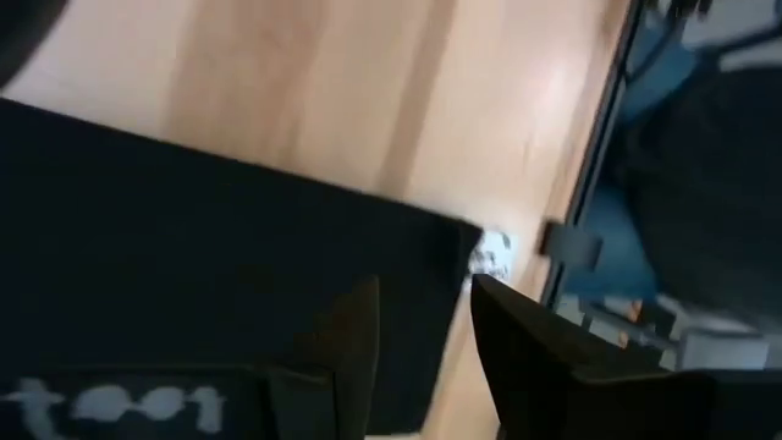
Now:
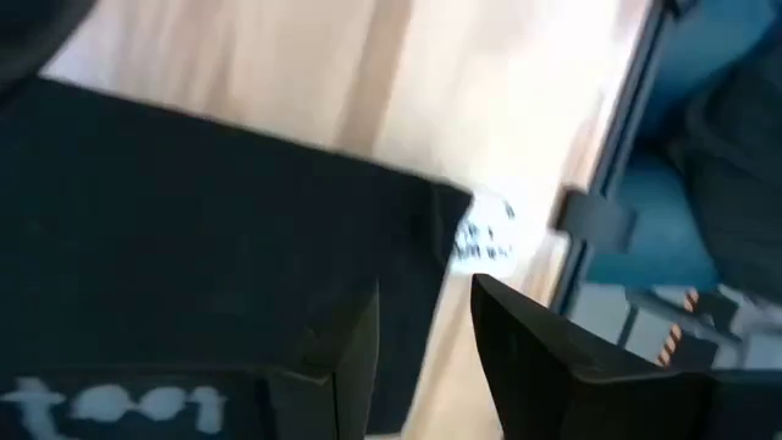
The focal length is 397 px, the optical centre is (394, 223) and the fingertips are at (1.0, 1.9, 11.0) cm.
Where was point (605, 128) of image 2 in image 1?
[576, 171]
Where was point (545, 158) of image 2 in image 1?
[531, 197]
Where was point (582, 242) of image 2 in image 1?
[559, 264]
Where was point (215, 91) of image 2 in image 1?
[288, 149]
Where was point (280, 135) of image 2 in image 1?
[329, 181]
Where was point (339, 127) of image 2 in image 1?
[377, 177]
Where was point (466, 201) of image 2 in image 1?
[477, 233]
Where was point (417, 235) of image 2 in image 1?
[437, 262]
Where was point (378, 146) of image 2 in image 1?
[406, 191]
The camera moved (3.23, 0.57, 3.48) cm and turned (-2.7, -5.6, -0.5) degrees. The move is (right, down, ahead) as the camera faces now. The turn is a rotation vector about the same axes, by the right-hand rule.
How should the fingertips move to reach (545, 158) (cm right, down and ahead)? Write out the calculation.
In image 1: (531, 197)
Lens distortion: small
Corrected for the turn = (531, 197) rotated by (2.7, 5.6, 0.5) degrees = (577, 178)
Parallax in x = 577 − 545 = 32 px
Pixels from centre = 577 − 394 = 183 px
Depth = (focal length × move right − pixels from centre × move ahead) ÷ parallax = (397 × 3.23 − 183 × 3.48) ÷ 32 = (1282.31 − 636.84) ÷ 32 = 645.47 ÷ 32 = 20.2 cm
Right of the camera = (x − centre x) × depth ÷ focal length = (545 − 394) × 20.2 ÷ 397 = 7.7 cm
Down from the camera = (y − centre y) × depth ÷ focal length = (158 − 223) × 20.2 ÷ 397 = -3.3 cm
From the fingertips = (right, down, depth) − fingertips = (7.7, -3.3, 20.2) − (1.0, 1.9, 11.0) = (6.7, -5.2, 9.2) cm
Between the fingers? no
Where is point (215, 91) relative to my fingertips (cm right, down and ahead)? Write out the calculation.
In image 1: (288, 149)
Lens distortion: small
Corrected for the turn = (288, 149) rotated by (2.7, 5.6, 0.5) degrees = (329, 130)
Parallax in x = 329 − 215 = 114 px
Pixels from centre = 329 − 394 = -65 px
Depth = (focal length × move right − pixels from centre × move ahead) ÷ parallax = (397 × 3.23 − (-65) × 3.48) ÷ 114 = (1282.31 − (-226.2)) ÷ 114 = 1508.51 ÷ 114 = 13.2 cm
Right of the camera = (x − centre x) × depth ÷ focal length = (215 − 394) × 13.2 ÷ 397 = -6.0 cm
Down from the camera = (y − centre y) × depth ÷ focal length = (91 − 223) × 13.2 ÷ 397 = -4.4 cm
From the fingertips = (right, down, depth) − fingertips = (-6.0, -4.4, 13.2) − (1.0, 1.9, 11.0) = (-7.0, -6.3, 2.2) cm
Between the fingers? no
